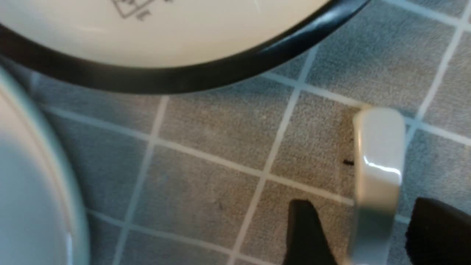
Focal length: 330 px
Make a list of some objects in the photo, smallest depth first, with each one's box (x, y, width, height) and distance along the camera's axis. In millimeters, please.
- white plate black rim: [0, 0, 369, 94], 107 mm
- white plastic handle: [344, 107, 61, 158], 126 mm
- light blue plate: [0, 67, 90, 198], 133 mm

